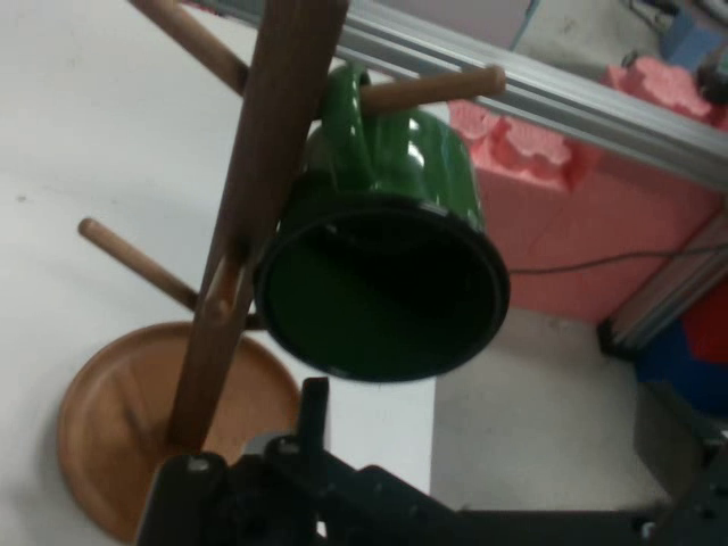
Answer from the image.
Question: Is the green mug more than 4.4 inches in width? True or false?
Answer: False.

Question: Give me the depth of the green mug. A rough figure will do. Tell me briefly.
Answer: 12 inches or so.

